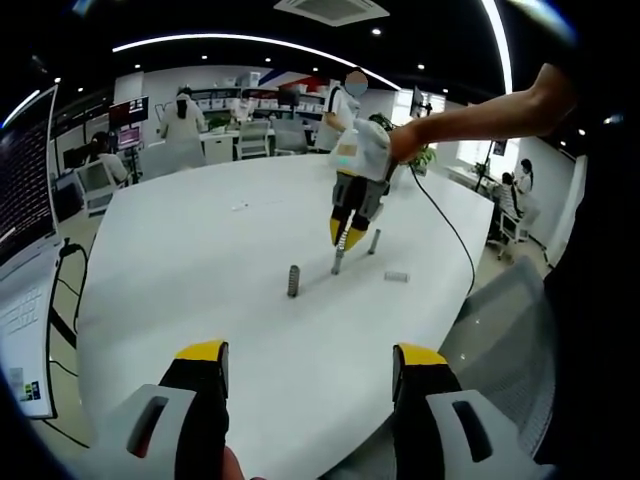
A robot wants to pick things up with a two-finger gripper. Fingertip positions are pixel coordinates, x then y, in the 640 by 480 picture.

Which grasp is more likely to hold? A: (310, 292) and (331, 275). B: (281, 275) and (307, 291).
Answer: B

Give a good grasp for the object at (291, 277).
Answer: [[281, 292], [304, 274]]

